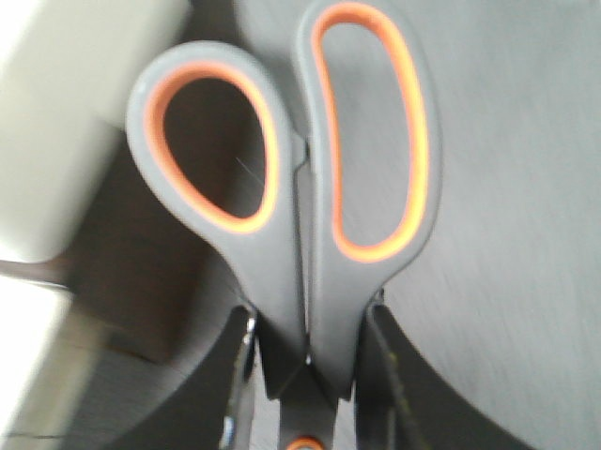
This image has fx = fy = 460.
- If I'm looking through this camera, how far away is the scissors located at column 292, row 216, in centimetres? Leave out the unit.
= 10.4
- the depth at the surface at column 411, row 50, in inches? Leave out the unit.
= 4.2
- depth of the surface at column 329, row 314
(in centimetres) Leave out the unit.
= 10.7
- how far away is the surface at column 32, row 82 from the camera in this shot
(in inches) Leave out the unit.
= 7.1
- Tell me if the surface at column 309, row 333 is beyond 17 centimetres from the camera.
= no
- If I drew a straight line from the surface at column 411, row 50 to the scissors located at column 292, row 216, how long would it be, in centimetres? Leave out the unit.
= 4.7
